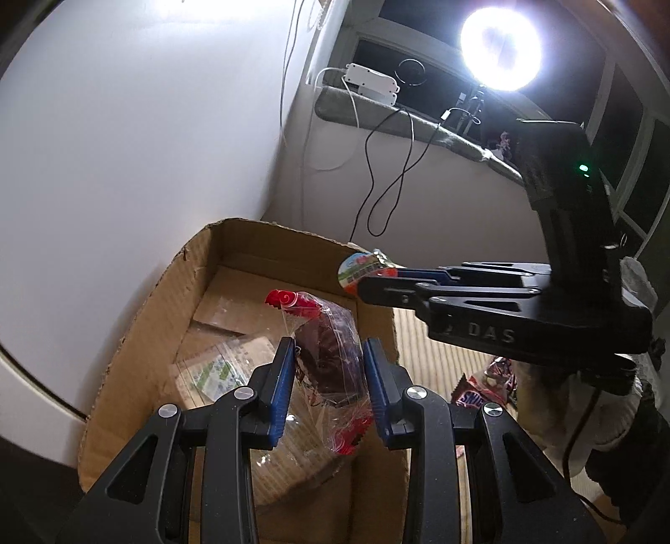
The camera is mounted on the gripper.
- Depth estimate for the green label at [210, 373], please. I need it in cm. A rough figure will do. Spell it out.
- fourteen centimetres
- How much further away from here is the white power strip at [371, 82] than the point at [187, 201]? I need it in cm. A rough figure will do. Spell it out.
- twenty-six centimetres
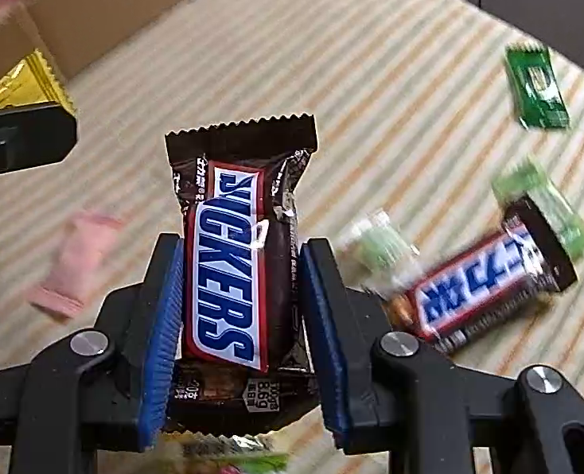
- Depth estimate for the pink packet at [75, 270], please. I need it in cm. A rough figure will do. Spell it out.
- eighteen centimetres
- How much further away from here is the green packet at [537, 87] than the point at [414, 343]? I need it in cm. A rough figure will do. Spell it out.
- twelve centimetres
